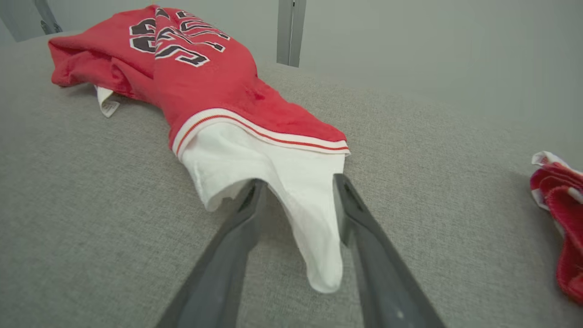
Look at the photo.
Depth comparison between the spot at x=187, y=161 and the spot at x=163, y=19: which is farther?
The spot at x=163, y=19

Depth comparison between the spot at x=310, y=55 and the spot at x=511, y=179: which is farther?
The spot at x=310, y=55

Depth comparison between the spot at x=281, y=241 and the spot at x=508, y=209: which is farther?
The spot at x=508, y=209

So is the spot at x=274, y=207 further from the camera than 110 millimetres, would you say?
Yes

need distance the spot at x=163, y=19 to the spot at x=187, y=161
A rough figure will do.
Around 212 millimetres

